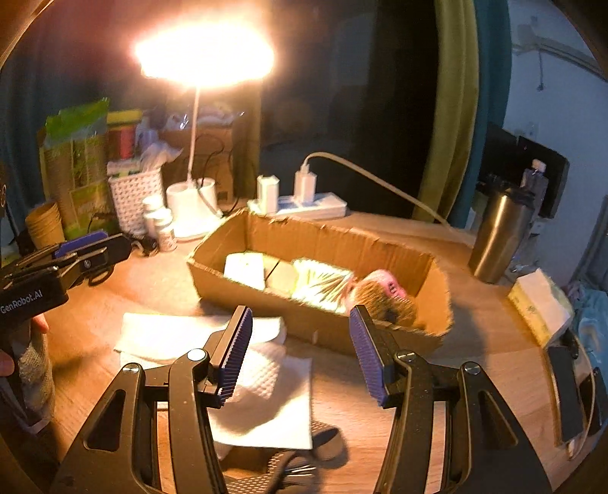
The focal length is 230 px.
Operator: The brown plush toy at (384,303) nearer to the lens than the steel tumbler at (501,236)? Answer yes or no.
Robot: Yes
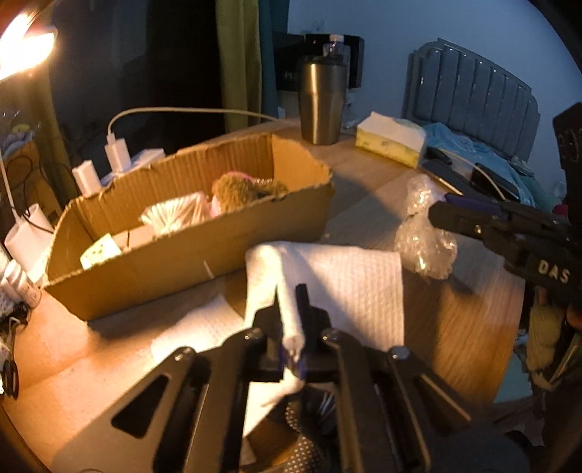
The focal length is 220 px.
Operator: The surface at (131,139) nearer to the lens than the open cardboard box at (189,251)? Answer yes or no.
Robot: No
